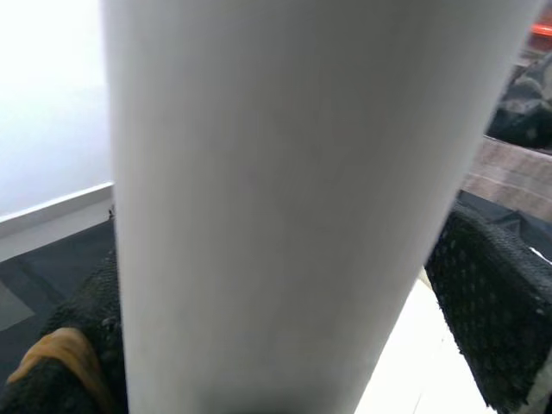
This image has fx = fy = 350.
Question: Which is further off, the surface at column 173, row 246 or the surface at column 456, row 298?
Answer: That's the surface at column 456, row 298.

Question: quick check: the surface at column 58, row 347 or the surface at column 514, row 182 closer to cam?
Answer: Looks like the surface at column 58, row 347.

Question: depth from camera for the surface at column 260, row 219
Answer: The surface at column 260, row 219 sits about 48 mm away.

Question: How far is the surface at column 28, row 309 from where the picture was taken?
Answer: About 273 mm from the camera.

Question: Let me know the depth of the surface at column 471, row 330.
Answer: Roughly 68 mm.

